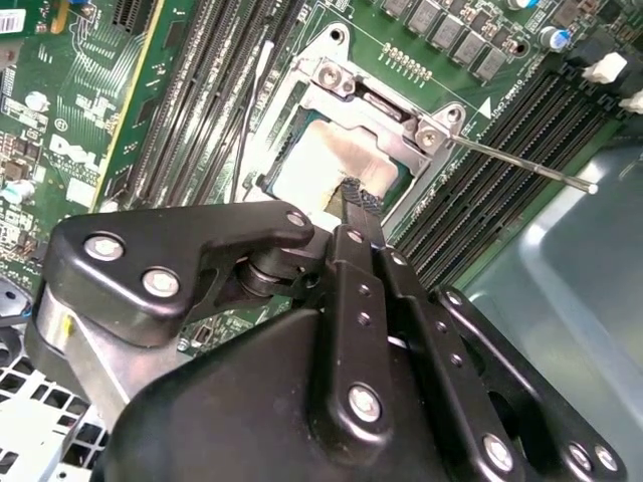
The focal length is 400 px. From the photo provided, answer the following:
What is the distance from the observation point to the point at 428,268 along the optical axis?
0.198 meters

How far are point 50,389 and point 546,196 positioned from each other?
0.965 ft

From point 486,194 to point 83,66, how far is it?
175mm

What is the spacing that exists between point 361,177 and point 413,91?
1.54 inches

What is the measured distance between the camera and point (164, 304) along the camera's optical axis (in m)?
0.066

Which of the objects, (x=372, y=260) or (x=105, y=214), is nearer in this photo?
(x=105, y=214)

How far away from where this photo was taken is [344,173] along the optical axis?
0.547ft

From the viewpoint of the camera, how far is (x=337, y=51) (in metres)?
0.148

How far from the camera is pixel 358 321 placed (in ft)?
0.266

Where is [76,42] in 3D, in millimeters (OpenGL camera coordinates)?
(-92, 75, -150)

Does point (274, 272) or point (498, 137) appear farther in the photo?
point (498, 137)

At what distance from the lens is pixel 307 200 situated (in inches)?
6.83

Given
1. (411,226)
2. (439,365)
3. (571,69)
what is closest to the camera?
(439,365)

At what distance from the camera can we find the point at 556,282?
0.161 m

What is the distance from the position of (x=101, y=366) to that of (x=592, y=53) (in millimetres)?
166

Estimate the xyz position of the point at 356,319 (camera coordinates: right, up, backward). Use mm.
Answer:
(7, -16, -81)

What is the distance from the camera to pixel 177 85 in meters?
0.153

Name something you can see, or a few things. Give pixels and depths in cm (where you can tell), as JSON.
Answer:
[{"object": "cpu", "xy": [307, 166], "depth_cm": 16.6}, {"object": "thin metal lever", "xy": [522, 166]}]
